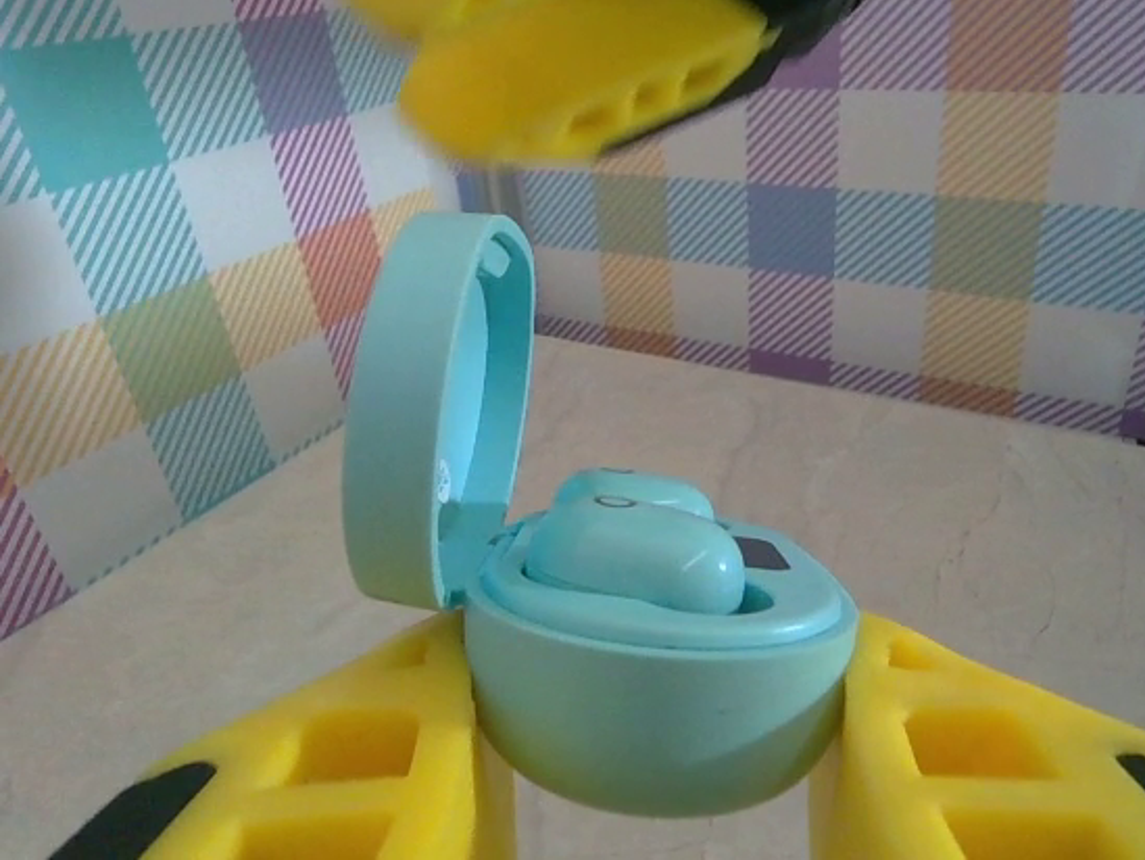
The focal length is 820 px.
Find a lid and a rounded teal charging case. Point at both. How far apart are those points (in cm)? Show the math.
Lid: pixel (439, 399), depth ≈ 6.3 cm
Rounded teal charging case: pixel (660, 646), depth ≈ 6.5 cm
Gap across the image ≈ 2.6 cm
Depth gap = 6.5 − 6.3 = 0.2 cm
Total distance = √(gap across the image² + depth gap²) = √(2.6² + 0.2²) = 2.6 cm
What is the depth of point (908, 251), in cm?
74.0
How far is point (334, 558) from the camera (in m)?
0.574
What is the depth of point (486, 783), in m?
0.069
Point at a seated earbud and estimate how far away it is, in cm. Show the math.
Location: (610, 545)
Edges: (535, 531), (744, 571)
Size in pixels = √((744 − 535)² + (571 − 531)²) = 213 px
Physical size ≈ 2.0 cm
Depth = focal length × physical size ÷ size in pixels = 820 × 2.0 ÷ 213 = 7.7 cm
